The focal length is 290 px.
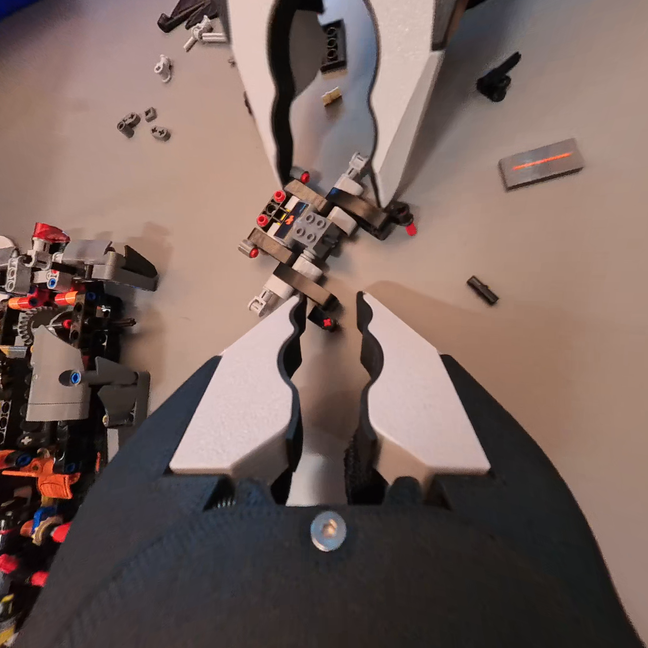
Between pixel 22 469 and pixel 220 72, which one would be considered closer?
pixel 22 469

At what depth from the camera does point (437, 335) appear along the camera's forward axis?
142 mm

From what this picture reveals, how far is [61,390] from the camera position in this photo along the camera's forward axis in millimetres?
146

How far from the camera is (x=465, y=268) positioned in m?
0.14

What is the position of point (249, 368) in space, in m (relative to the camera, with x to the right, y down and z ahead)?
(-0.022, 0.013, 0.089)

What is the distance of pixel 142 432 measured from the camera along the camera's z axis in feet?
0.23

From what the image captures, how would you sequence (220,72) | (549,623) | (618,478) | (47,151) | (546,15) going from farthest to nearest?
(47,151)
(220,72)
(546,15)
(618,478)
(549,623)

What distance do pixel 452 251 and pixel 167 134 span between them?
0.694 feet

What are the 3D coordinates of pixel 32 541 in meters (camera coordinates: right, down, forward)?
(-0.152, 0.114, 0.157)

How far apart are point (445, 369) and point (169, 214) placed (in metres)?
0.20

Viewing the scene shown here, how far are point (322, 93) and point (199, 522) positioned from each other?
223mm

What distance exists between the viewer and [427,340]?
0.14 metres

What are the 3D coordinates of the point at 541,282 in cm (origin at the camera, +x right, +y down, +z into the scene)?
(10.0, -1.9, 13.2)

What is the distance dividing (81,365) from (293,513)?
153 millimetres

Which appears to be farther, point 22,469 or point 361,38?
point 361,38

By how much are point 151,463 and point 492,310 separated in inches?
5.60

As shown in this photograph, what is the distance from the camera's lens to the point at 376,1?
0.10 metres

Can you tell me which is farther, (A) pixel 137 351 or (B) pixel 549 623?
(A) pixel 137 351

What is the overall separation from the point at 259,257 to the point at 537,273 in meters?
0.15

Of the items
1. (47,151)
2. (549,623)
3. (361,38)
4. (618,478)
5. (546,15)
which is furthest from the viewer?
(47,151)

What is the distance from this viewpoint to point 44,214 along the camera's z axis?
0.24 m

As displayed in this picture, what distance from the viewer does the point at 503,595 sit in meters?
0.04

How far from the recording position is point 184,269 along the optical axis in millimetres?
193
